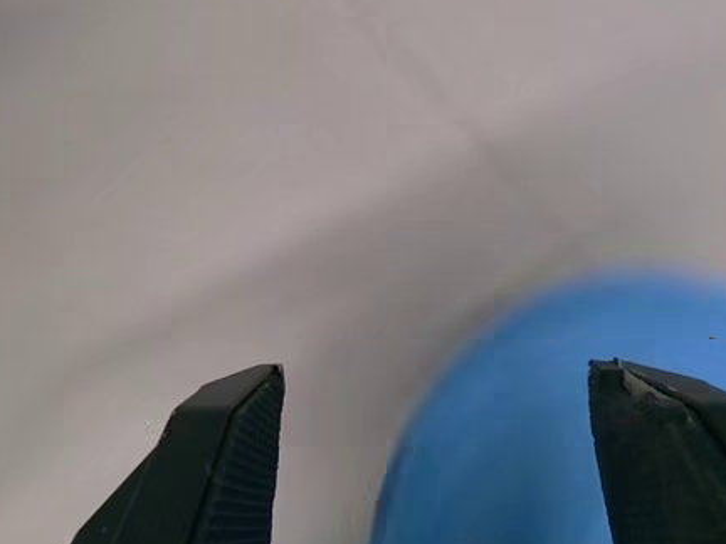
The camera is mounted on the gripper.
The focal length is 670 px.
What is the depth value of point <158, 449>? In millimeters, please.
71 mm
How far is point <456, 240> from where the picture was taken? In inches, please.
8.3 in
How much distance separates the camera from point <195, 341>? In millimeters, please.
175 mm
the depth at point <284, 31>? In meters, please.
0.231 m
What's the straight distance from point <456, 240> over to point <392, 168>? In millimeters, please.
32 mm
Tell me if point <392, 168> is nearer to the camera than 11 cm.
nope
